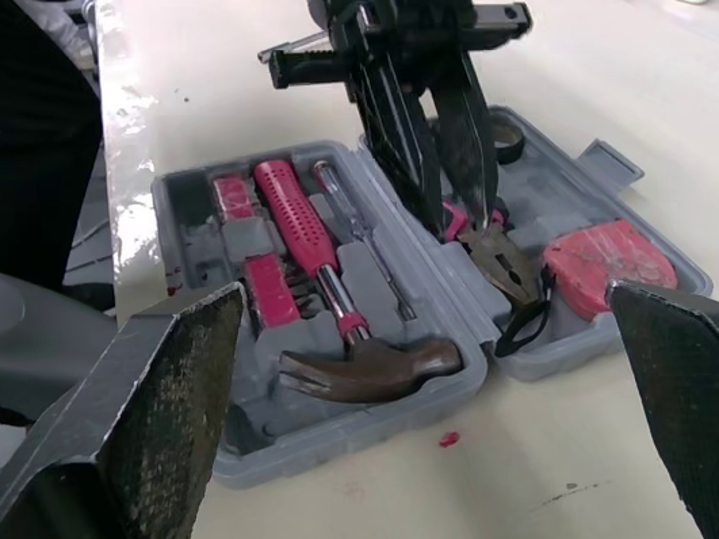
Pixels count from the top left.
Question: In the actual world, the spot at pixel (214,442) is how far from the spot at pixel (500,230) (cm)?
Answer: 22.6

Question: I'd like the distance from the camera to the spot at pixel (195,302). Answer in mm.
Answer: 82

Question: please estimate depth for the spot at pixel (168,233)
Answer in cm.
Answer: 29.0

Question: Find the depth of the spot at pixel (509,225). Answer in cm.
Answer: 29.1

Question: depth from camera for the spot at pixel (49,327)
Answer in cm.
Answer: 38.3

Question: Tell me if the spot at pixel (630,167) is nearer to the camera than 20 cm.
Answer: No

